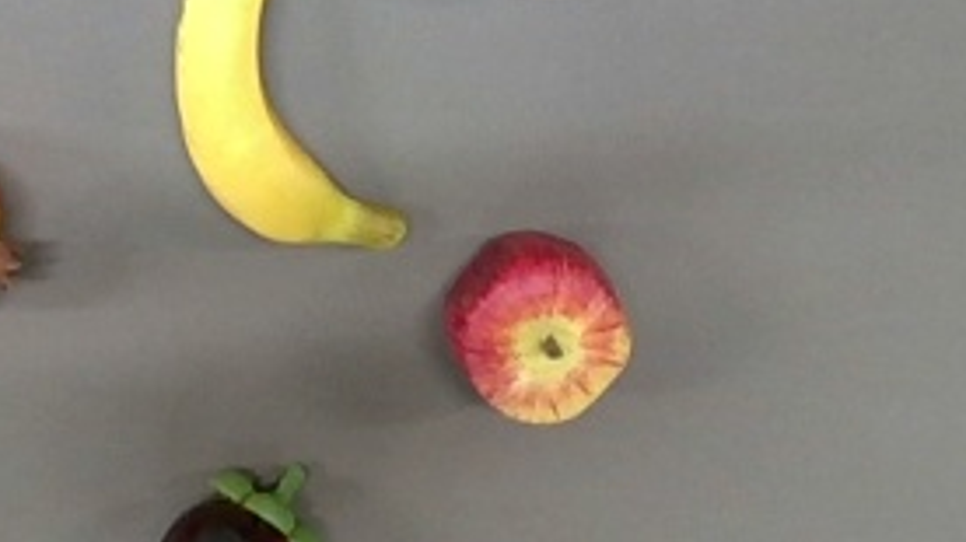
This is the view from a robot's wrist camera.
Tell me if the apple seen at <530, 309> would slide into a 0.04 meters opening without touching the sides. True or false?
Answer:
false
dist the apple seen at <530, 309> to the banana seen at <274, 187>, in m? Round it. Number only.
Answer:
0.11
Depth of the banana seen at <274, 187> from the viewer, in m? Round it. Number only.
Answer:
0.52
